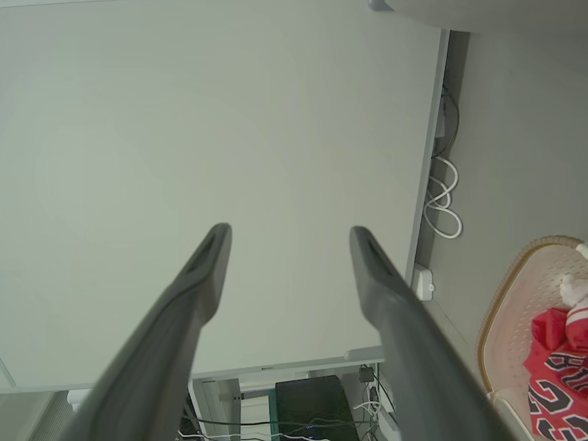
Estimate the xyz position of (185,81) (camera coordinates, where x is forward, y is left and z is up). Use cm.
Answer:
(56.8, 20.8, 26.8)

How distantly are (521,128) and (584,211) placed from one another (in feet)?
0.59

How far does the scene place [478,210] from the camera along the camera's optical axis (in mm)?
651

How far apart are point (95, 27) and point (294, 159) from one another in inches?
17.23

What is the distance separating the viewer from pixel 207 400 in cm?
106.1

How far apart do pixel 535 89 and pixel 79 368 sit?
1.25m

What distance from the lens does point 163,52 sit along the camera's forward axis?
0.54 metres

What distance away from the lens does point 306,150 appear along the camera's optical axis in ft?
2.16

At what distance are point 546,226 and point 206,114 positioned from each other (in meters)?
0.65

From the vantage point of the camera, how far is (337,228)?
2.463 feet

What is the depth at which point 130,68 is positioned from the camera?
1.791 ft

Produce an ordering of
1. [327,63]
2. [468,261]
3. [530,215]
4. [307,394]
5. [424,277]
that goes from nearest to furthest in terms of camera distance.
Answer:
[530,215] < [327,63] < [468,261] < [424,277] < [307,394]

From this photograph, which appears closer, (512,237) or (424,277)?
(512,237)

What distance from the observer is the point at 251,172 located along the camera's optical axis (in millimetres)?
661

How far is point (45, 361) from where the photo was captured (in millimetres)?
805

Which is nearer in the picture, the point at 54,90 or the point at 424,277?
the point at 54,90

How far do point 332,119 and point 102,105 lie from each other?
0.46 m

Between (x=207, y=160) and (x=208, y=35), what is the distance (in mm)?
235

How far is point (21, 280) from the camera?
69.2cm

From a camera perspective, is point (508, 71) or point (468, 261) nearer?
point (508, 71)

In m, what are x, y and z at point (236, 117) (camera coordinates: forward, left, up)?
(0.608, 0.119, 0.211)

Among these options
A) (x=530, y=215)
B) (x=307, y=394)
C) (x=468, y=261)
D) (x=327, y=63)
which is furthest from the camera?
(x=307, y=394)

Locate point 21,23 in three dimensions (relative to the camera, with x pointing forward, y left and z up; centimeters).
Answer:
(49.0, 47.9, 34.6)
